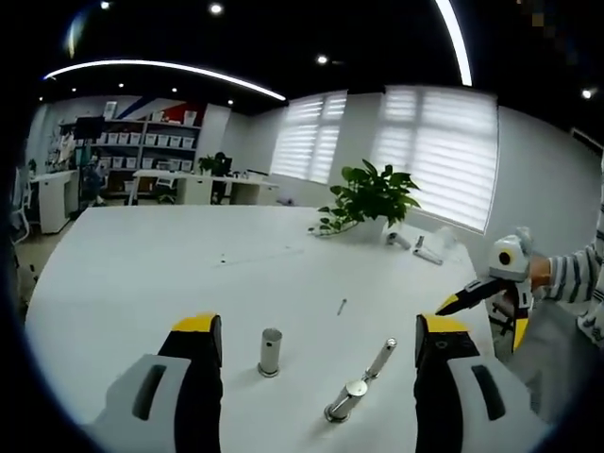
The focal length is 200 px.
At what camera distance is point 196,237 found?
0.494 m

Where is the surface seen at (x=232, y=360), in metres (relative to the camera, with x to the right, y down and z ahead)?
(-0.097, 0.152, 0.183)

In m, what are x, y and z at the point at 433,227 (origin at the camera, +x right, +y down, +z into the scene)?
(1.393, -0.033, 2.084)

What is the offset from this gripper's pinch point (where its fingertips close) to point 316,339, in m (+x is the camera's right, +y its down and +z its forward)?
(-0.002, 0.097, 0.142)

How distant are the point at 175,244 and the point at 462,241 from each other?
249.6 centimetres

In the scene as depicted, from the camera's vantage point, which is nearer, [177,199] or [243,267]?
[243,267]

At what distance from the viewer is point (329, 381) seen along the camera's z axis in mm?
186

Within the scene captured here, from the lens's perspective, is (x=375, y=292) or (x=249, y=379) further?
(x=375, y=292)

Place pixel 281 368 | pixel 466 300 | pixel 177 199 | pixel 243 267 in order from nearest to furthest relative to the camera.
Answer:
pixel 281 368 → pixel 466 300 → pixel 243 267 → pixel 177 199

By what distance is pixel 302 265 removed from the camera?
1.613ft

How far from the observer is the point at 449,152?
6.228 feet

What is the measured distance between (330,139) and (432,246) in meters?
2.608

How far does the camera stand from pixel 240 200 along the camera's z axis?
3396mm

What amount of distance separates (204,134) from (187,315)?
16.197 ft

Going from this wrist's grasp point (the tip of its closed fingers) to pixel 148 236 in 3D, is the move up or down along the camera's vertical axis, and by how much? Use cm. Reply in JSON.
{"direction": "up", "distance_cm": 4.3}

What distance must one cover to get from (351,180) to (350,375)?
2.680 ft

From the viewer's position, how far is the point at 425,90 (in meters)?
1.953

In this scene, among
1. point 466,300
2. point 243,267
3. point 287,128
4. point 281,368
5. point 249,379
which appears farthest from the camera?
point 287,128

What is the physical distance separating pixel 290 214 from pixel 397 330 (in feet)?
2.774

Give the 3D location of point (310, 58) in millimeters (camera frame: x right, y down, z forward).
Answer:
(-78, -2819, 2373)

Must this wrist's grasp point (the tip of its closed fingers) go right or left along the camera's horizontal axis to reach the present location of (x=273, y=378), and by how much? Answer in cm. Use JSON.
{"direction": "left", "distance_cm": 5.1}

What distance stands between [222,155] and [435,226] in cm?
359.8

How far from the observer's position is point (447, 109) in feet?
5.931

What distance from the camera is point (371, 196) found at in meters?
0.811

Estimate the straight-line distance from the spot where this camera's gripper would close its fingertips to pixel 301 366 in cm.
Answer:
13.9

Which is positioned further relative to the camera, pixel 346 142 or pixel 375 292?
pixel 346 142

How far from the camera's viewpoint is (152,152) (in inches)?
117.72
